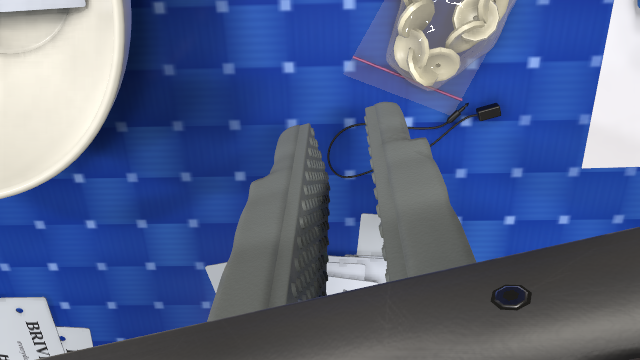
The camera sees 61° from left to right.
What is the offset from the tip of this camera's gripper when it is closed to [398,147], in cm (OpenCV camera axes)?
(1.1, 0.3, -4.5)

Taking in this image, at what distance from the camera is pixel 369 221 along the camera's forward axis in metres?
0.28

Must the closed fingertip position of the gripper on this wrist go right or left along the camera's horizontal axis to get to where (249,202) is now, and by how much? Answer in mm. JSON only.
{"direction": "left", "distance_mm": 27}

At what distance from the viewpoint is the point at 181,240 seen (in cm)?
28.7

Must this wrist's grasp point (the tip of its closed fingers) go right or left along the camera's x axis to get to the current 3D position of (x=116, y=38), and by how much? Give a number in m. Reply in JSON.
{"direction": "left", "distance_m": 0.073}

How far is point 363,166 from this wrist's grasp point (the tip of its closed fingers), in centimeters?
8.1

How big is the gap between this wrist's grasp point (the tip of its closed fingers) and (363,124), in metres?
0.07

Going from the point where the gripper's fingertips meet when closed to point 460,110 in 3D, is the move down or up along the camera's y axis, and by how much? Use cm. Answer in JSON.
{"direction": "up", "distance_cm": 2.0}

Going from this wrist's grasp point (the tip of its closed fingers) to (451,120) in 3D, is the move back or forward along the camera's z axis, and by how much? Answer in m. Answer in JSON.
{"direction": "forward", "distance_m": 0.063}

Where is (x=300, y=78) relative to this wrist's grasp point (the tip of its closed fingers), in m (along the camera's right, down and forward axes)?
(-0.018, -0.034, 0.060)

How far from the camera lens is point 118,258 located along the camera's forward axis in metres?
0.29

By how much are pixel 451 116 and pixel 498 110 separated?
21 mm

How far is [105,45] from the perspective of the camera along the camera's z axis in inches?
8.24

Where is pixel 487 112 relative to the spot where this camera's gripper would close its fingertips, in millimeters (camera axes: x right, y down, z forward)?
(66, -19, 60)

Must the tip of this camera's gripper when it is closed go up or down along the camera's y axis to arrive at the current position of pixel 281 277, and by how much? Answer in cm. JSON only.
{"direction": "down", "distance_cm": 3.0}

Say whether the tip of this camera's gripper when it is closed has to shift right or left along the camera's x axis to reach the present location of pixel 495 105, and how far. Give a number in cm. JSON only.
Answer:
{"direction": "right", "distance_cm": 7.0}

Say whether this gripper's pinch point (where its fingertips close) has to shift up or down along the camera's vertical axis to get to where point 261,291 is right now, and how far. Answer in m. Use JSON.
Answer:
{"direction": "down", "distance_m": 0.032}

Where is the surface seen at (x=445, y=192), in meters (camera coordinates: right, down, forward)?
(0.026, 0.003, 0.115)
